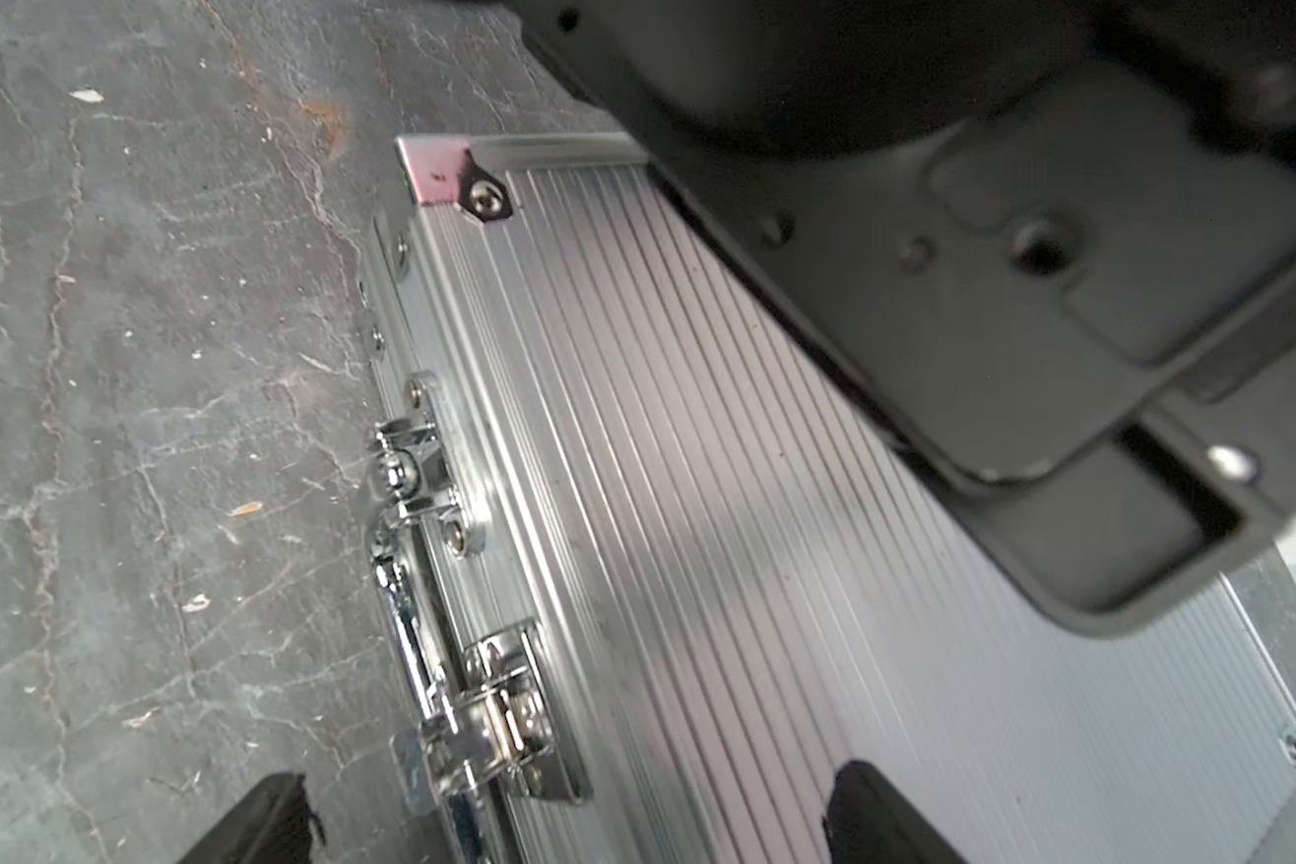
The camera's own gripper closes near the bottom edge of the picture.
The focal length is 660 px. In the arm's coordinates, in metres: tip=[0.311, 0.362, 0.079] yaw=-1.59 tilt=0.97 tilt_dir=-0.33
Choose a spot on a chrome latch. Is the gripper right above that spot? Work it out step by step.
Chrome latch: pixel (498, 725)
Spot straight below the gripper: (455, 811)
Offset right in the picture ≈ -0.004 m
Offset up in the picture ≈ 0.014 m
Picture right, in the arm's axes = (cos(yaw), sin(yaw)) = (cos(-1.59), sin(-1.59)) = (-0.019, -1.000)
Picture up, in the arm's axes = (-sin(yaw), cos(yaw)) = (1.000, -0.019)
Move = offset right × picture right + offset up × picture up = -0.004 × (-0.019, -1.000) + 0.014 × (1.000, -0.019) = (0.014, 0.004) m
Target = tip + move = (0.311, 0.362) + (0.014, 0.004) = (0.325, 0.366) m
Distance to move = √(0.014² + 0.004²) = 0.015 m
Lined up (within 0.02 m)? 0.015 < 0.02, so yes
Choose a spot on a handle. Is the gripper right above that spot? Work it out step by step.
Handle: pixel (414, 616)
Spot straight below the gripper: (455, 811)
Offset right in the picture ≈ -0.013 m
Offset up in the picture ≈ 0.038 m
Picture right, in the arm's axes = (cos(yaw), sin(yaw)) = (cos(-1.59), sin(-1.59)) = (-0.019, -1.000)
Picture up, in the arm's axes = (-sin(yaw), cos(yaw)) = (1.000, -0.019)
Move = offset right × picture right + offset up × picture up = -0.013 × (-0.019, -1.000) + 0.038 × (1.000, -0.019) = (0.038, 0.012) m
Target = tip + move = (0.311, 0.362) + (0.038, 0.012) = (0.349, 0.374) m
Distance to move = √(0.038² + 0.012²) = 0.040 m
Lined up (within 0.02 m)? 0.040 ≥ 0.02, so no
